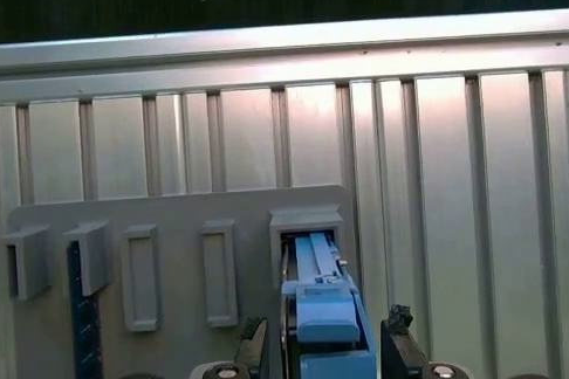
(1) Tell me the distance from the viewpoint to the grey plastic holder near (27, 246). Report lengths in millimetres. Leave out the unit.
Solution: 256
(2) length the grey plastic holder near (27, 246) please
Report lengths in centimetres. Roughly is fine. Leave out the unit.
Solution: 4
